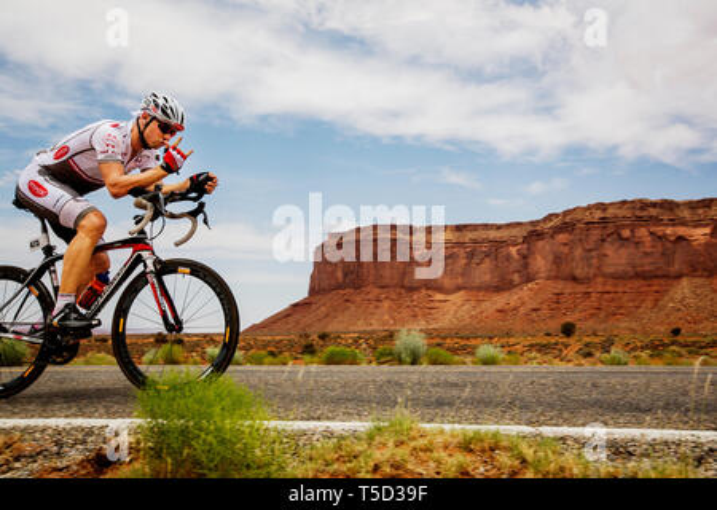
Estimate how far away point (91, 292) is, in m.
4.480
